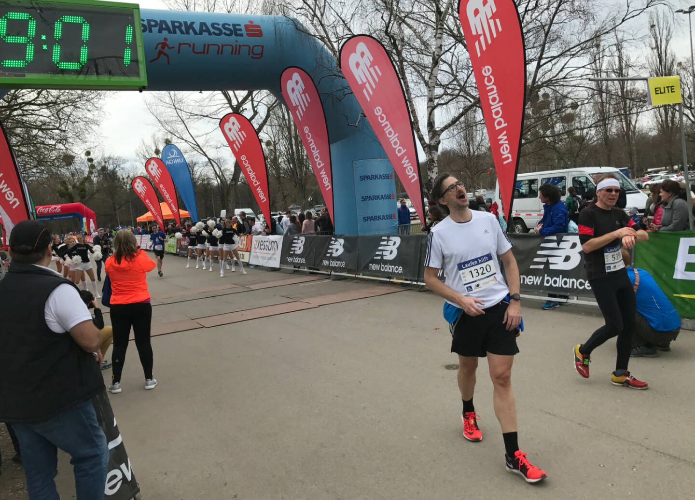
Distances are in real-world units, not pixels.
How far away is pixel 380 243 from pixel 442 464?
7.93 metres

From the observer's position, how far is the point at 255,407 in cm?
466

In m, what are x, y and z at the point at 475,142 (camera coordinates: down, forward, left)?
(-7.06, 31.59, -8.35)

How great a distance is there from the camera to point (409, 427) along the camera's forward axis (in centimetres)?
395

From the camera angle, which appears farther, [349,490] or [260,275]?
[260,275]

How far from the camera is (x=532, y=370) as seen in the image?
5.07m

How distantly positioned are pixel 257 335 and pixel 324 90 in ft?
28.1

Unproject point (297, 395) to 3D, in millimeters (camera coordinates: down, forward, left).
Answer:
(1470, 4879, 505)

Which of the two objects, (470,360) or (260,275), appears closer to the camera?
(470,360)

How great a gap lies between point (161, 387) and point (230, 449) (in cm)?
209

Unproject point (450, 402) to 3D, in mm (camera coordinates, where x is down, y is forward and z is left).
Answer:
(1390, 4410, -937)

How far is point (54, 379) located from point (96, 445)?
1.42 ft

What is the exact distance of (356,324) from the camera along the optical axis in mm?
7664

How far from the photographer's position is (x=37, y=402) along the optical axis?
2367mm

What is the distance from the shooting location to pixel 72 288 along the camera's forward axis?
8.27 feet

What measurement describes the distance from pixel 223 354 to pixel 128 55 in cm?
427

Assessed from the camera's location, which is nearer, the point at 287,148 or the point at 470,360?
the point at 470,360

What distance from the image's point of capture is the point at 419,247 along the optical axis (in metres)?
9.98

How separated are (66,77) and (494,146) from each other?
651 cm

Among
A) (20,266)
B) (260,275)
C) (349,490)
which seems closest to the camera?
(20,266)

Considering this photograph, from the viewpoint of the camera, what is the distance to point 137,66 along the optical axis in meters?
6.61

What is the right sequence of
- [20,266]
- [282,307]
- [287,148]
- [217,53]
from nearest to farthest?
1. [20,266]
2. [282,307]
3. [217,53]
4. [287,148]

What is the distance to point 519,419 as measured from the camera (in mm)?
3951
